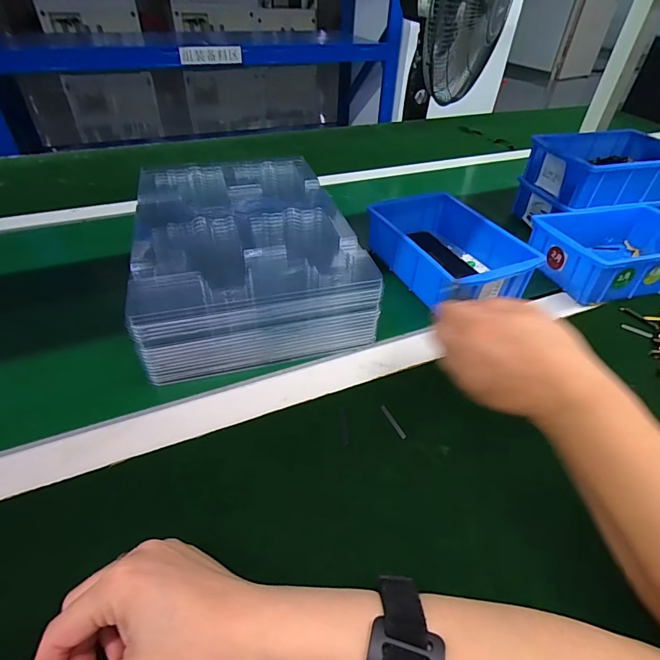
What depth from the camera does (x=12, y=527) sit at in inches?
10.48

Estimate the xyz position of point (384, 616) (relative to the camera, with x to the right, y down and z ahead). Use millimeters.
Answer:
(27, 143, 201)

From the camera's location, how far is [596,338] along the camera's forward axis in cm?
45.0

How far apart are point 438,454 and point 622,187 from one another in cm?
48.7

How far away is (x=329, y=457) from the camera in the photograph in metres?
0.330

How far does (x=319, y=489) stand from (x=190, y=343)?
171mm

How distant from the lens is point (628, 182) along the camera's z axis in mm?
550

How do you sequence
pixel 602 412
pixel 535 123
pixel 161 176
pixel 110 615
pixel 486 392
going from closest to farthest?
pixel 110 615
pixel 602 412
pixel 486 392
pixel 161 176
pixel 535 123

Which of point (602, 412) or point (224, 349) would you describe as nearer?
point (602, 412)

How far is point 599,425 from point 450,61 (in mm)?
1110

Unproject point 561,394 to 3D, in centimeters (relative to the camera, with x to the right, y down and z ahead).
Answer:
(14.9, 4.2, 26.0)

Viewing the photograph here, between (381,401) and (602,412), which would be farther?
(381,401)

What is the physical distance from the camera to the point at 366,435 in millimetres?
345

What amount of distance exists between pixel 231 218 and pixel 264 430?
0.243 meters

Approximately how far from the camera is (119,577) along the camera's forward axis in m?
0.202

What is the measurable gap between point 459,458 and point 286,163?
1.488ft

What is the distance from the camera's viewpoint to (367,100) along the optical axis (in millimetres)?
2333

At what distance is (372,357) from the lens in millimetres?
412

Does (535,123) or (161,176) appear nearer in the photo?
(161,176)

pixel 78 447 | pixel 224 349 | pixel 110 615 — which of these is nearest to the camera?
pixel 110 615

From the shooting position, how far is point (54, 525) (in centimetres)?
27.0

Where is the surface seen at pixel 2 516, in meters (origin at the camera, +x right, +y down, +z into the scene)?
(-0.221, 0.126, 0.271)

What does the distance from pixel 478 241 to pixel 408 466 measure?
335 millimetres
